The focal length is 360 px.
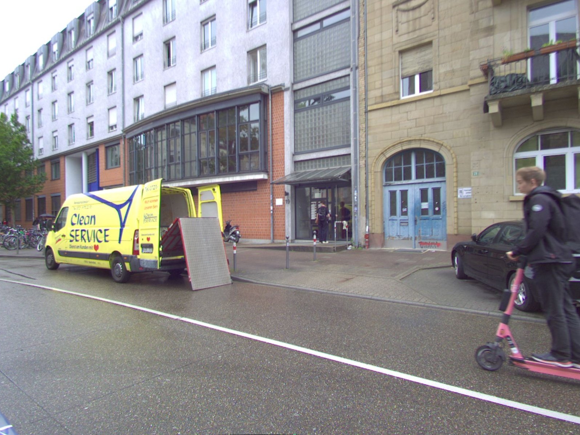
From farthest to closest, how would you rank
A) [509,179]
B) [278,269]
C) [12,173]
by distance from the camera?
[12,173] → [509,179] → [278,269]

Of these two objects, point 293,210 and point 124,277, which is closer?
point 124,277

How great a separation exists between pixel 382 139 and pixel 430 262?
5473mm

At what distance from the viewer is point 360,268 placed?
1043 cm

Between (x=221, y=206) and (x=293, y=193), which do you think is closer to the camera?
(x=221, y=206)

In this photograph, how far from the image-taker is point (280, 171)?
1711 centimetres

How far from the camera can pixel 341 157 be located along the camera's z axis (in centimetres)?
1562

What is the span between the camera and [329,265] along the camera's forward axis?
10.8 m

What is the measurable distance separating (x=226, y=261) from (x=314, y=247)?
5401 millimetres

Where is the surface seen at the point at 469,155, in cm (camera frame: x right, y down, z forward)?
(596, -201, 1251)

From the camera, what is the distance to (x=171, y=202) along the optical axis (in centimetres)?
1044

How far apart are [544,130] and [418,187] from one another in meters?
3.99

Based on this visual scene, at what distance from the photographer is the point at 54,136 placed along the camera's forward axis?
32876 mm

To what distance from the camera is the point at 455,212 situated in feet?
41.9

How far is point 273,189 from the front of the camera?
56.7 ft

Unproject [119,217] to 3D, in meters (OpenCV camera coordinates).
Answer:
(-4.32, 0.00, 8.89)

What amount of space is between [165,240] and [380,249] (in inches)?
339

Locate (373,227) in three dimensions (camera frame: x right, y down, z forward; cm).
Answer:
(324, 36, 1444)

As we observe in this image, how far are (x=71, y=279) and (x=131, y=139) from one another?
51.8 ft

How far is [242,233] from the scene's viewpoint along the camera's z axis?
18.5 m

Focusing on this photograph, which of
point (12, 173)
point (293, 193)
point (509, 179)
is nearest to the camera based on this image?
point (509, 179)

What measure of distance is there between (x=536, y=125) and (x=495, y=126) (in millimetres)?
1016
